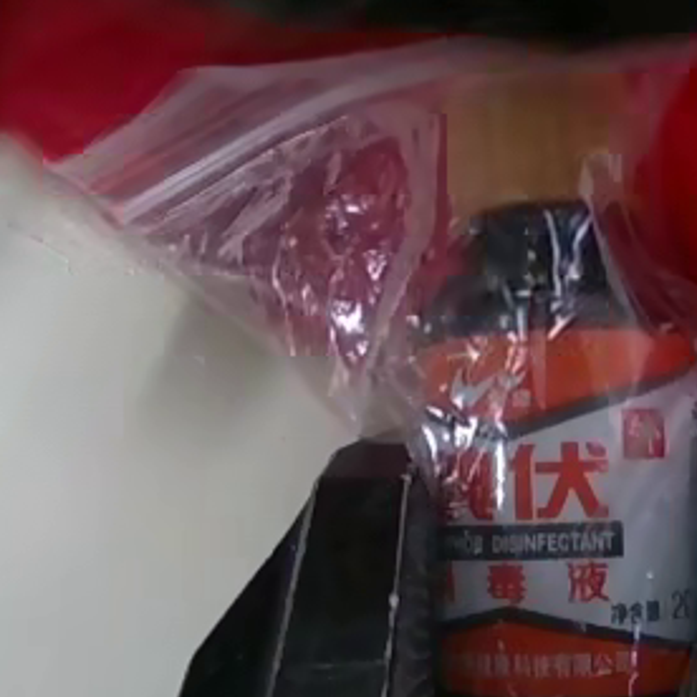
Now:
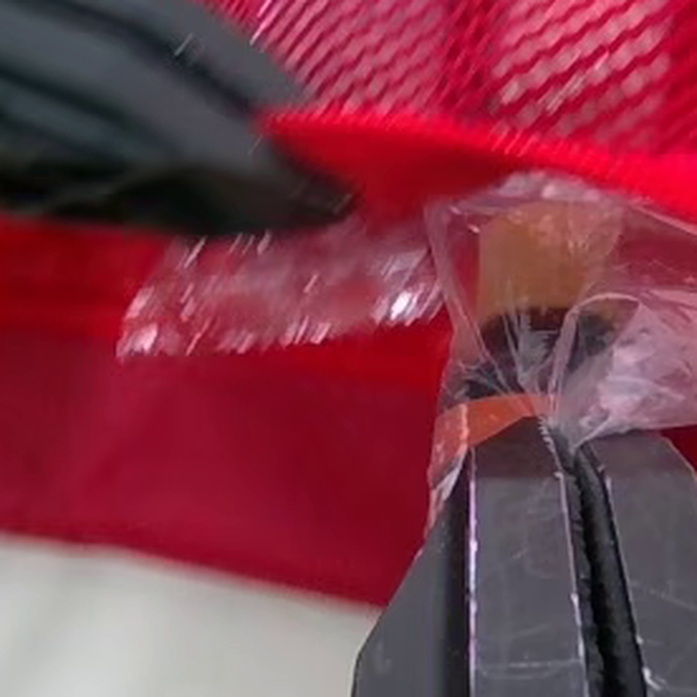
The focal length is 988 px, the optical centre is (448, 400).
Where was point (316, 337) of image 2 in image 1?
moved
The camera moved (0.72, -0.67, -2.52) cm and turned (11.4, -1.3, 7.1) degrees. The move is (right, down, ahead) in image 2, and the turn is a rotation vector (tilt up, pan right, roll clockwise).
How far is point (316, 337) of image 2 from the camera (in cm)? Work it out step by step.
In image 1: it moved, so can't triangulate
Depth by eye ≈ 13.3 cm
